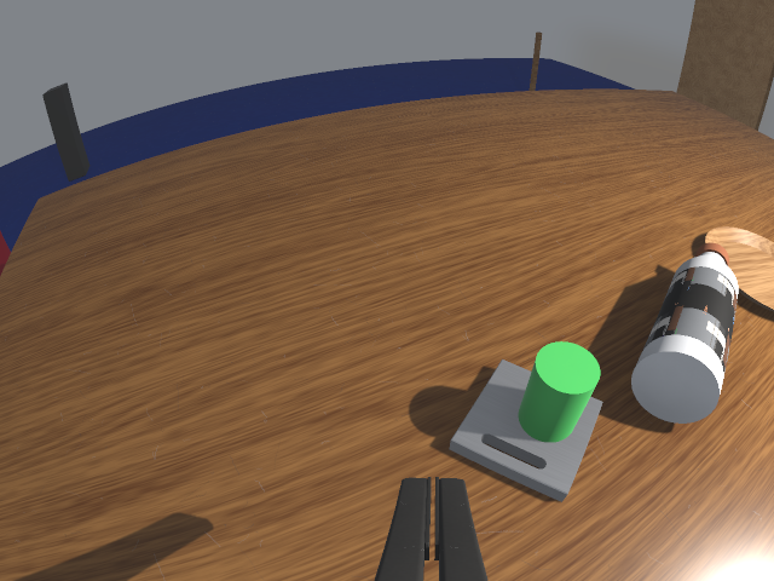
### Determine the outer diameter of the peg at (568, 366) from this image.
around 31 millimeters

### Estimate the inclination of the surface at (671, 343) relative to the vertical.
around 57°

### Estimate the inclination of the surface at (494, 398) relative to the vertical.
around 90°

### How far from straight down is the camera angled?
around 50°

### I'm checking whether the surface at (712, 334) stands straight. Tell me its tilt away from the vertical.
around 74°

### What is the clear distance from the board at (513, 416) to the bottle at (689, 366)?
around 21 millimeters

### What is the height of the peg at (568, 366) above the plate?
around 41 millimeters

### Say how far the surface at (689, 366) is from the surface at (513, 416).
around 96 millimeters

